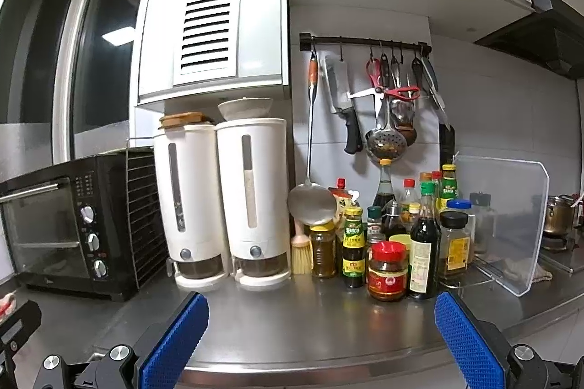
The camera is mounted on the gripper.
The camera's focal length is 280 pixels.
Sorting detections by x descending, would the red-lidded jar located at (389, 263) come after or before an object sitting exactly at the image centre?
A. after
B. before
B

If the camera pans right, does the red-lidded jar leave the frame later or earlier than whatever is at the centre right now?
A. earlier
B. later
B

